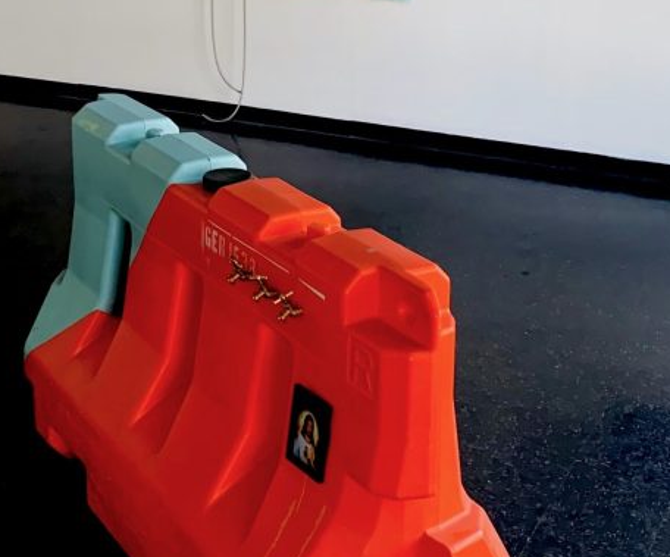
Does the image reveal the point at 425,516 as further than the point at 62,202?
No

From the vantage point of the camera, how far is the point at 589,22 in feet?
15.5

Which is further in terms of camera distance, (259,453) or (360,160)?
(360,160)

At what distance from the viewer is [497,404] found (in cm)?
314

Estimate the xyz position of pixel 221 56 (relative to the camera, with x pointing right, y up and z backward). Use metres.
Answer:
(-0.52, 1.02, -5.37)

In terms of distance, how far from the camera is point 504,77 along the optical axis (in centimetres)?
493

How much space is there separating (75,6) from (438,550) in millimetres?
4232

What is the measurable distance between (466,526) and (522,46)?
10.4 feet

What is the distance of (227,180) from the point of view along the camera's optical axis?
239cm

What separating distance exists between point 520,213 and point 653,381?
1.28 m

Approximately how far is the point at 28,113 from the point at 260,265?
12.2ft

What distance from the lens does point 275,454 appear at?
2.19 meters

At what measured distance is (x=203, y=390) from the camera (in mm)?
2318

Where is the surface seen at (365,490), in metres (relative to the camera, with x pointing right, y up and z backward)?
(0.04, -0.33, -1.97)

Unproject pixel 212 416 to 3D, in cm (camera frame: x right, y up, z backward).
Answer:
(-23, -26, -227)

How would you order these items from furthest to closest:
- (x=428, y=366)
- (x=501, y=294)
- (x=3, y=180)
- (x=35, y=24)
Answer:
(x=35, y=24)
(x=3, y=180)
(x=501, y=294)
(x=428, y=366)

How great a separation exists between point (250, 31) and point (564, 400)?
270 cm

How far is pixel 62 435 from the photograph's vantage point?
273 centimetres

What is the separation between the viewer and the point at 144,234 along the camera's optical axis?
255 cm

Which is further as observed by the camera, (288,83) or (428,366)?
(288,83)

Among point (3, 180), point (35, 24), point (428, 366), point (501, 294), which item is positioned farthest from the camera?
point (35, 24)

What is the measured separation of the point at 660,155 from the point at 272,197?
294 cm

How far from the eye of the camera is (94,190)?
2.80 m
